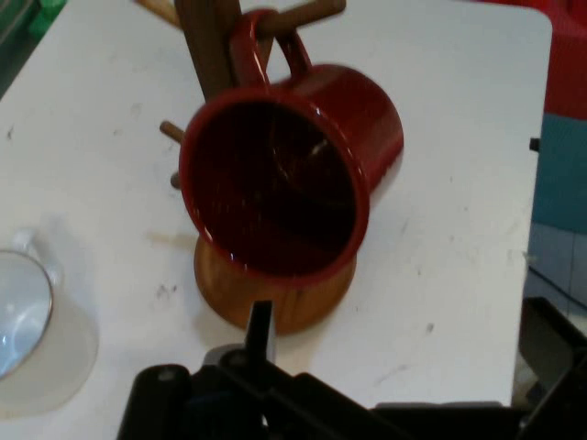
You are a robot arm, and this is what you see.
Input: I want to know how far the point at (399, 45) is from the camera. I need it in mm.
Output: 635 mm.
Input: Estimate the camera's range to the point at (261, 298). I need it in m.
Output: 0.476 m.
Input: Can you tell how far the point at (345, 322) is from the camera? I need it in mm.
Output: 475 mm.
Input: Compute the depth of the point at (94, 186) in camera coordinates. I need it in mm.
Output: 576 mm.
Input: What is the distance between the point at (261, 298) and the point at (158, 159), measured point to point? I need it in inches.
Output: 8.2 in.
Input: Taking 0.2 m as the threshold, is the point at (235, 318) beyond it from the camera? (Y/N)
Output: Y.
